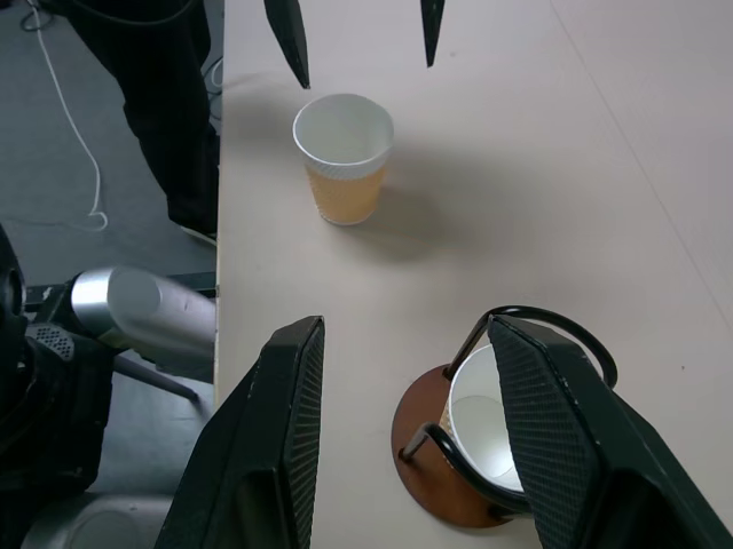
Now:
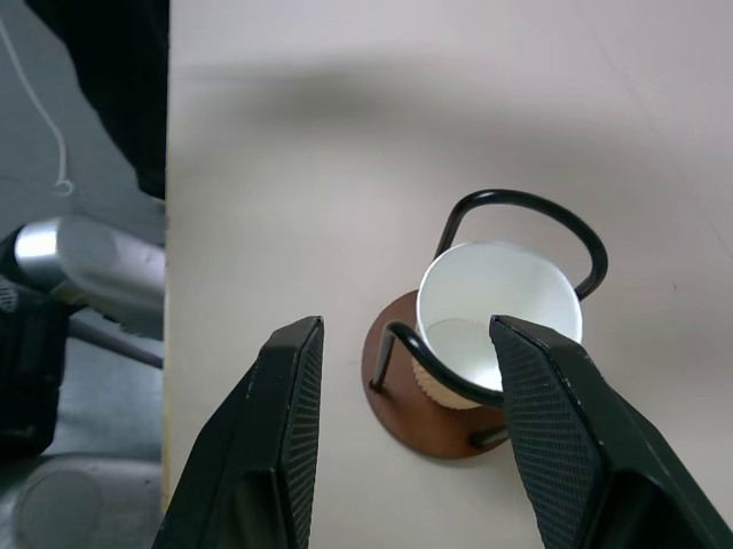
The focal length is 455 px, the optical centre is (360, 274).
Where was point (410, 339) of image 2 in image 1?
[443, 441]
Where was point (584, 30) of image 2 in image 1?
[603, 110]
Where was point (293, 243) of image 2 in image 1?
[330, 313]
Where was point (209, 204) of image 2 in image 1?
[254, 273]
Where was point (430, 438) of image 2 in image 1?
[452, 508]
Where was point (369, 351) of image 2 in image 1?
[398, 421]
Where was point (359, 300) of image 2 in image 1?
[389, 371]
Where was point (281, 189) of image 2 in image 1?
[319, 260]
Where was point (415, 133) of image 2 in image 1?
[443, 210]
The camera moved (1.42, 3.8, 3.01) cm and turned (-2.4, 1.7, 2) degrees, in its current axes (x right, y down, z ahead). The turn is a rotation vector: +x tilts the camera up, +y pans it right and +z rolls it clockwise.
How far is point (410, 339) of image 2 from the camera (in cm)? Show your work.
Match in image 1: (443, 441)
Lens distortion: small
Corrected for the turn = (443, 441) rotated by (2.4, -1.7, -2) degrees = (433, 416)
Disparity in y = 416 - 339 = 77 px
Pixels from centre = 416 - 274 = 142 px
Depth = (focal length · move down - pixels from centre · move ahead) / disparity = (455 · 3.8 - 142 · 3.01) / 77 = (1729 - 427.42) / 77 = 1301.58 / 77 = 16.9 cm
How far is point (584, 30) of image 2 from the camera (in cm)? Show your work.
Match in image 1: (603, 110)
Lens distortion: small
Corrected for the turn = (603, 110) rotated by (2.4, -1.7, -2) degrees = (584, 83)
Disparity in y = 83 - 30 = 53 px
Pixels from centre = 83 - 274 = -191 px
Depth = (focal length · move down - pixels from centre · move ahead) / disparity = (455 · 3.8 - (-191) · 3.01) / 53 = (1729 - (-574.91)) / 53 = 2303.91 / 53 = 43.5 cm
